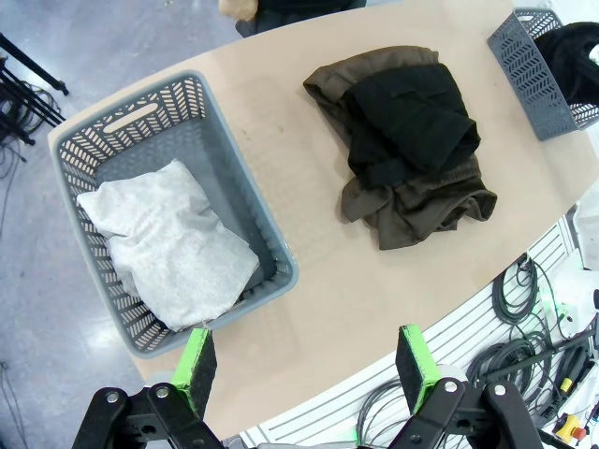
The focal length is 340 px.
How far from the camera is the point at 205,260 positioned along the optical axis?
0.388 metres

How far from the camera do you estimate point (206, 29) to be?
1.437m

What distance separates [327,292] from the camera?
1.690ft

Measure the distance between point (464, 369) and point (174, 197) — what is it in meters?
0.739

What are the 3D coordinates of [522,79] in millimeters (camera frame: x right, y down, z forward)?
(505, -332, 591)

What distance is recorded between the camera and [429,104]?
438 mm

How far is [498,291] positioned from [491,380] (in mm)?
218

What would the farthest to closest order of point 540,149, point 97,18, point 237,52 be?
point 97,18, point 540,149, point 237,52

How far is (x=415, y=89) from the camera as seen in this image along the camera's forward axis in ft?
1.465

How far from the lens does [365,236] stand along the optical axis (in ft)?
1.750

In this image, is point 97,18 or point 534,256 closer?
point 534,256

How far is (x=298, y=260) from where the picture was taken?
0.513 m

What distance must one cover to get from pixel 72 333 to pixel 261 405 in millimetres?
1200

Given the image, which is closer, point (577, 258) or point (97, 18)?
point (577, 258)

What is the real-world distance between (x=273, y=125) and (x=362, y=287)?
0.967 ft

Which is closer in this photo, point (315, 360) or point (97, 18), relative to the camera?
point (315, 360)

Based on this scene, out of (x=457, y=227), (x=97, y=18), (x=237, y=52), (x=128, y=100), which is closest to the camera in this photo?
(x=128, y=100)

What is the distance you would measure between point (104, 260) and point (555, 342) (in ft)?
3.609

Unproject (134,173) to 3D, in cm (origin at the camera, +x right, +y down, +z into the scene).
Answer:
(-25.4, -8.3, 47.9)

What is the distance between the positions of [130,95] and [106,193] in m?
0.128

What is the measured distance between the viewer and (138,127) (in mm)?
442

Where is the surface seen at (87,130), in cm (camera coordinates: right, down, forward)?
(-27.7, -12.7, 37.3)

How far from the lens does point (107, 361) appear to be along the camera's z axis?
1.223 metres
